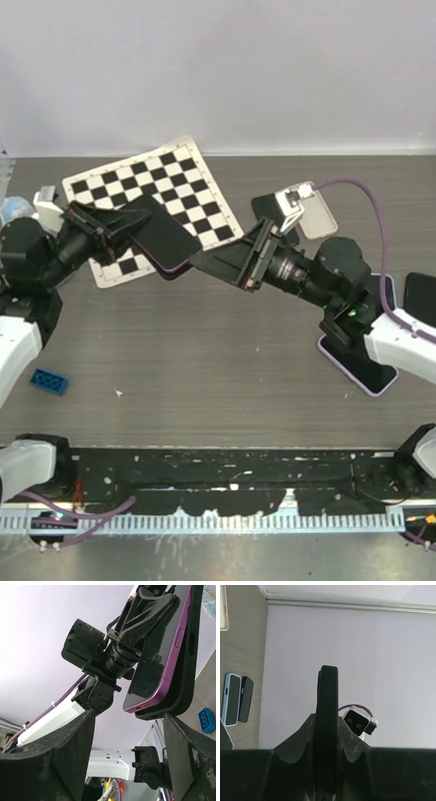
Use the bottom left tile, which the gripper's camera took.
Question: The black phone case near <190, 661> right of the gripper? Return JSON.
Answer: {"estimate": true}

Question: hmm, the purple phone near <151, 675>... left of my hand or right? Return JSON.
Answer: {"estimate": "right"}

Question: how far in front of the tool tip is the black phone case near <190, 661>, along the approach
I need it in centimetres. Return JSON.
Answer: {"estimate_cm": 2.4}

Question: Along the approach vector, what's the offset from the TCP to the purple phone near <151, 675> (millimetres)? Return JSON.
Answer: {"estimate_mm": 29}

